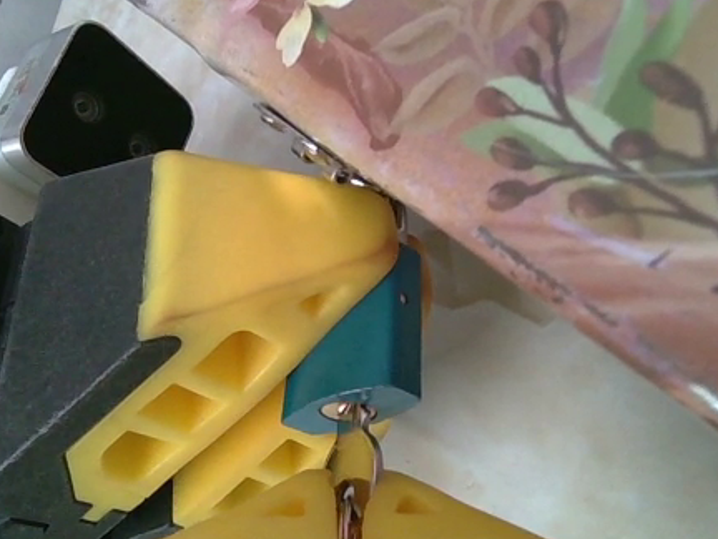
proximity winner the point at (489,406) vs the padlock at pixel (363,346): padlock at pixel (363,346)
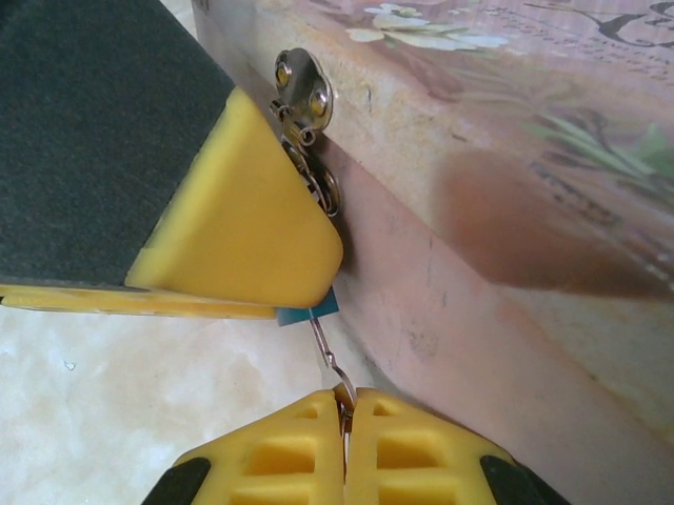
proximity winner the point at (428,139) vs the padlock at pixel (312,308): point at (428,139)
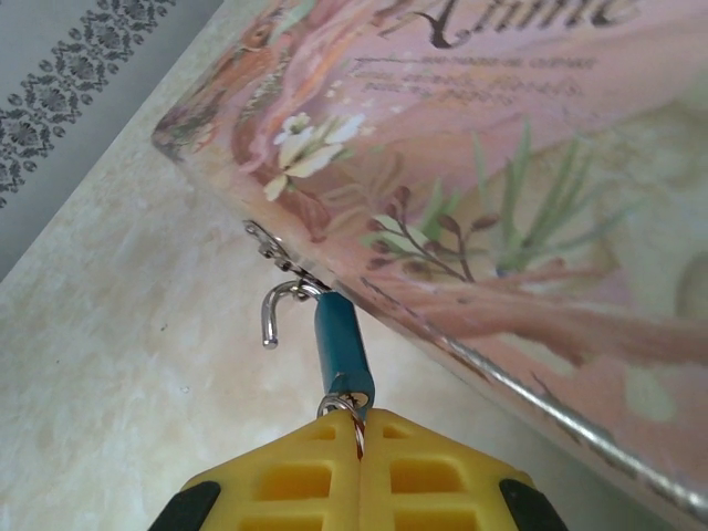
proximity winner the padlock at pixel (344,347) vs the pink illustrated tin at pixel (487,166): pink illustrated tin
